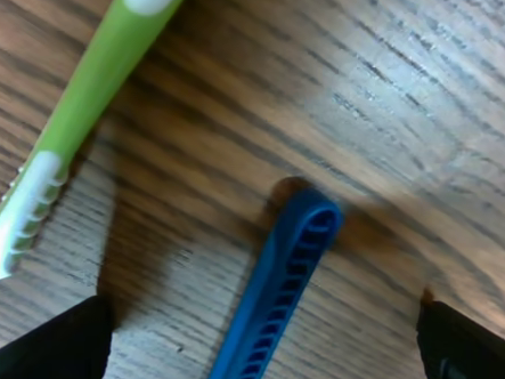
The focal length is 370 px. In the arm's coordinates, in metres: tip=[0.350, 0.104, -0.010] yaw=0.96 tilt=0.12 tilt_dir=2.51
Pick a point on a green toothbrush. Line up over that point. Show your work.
Green toothbrush: pixel (50, 170)
Where the gripper would land: (263, 313)
Offset right in the picture ≈ -0.045 m
Offset up in the picture ≈ 0.039 m
Picture right, in the arm's axes = (cos(yaw), sin(yaw)) = (cos(0.96), sin(0.96)) = (0.574, 0.819)
Picture up, in the arm's axes = (-sin(yaw), cos(yaw)) = (-0.819, 0.574)
Move = offset right × picture right + offset up × picture up = -0.045 × (0.574, 0.819) + 0.039 × (-0.819, 0.574) = (-0.058, -0.014) m
Goal = tip + move = (0.350, 0.104) + (-0.058, -0.014) = (0.292, 0.090) m
Distance to move = √((-0.058)² + (-0.014)²) = 0.060 m
Lined up already (within 0.02 m)? 0.060 ≥ 0.02, so no
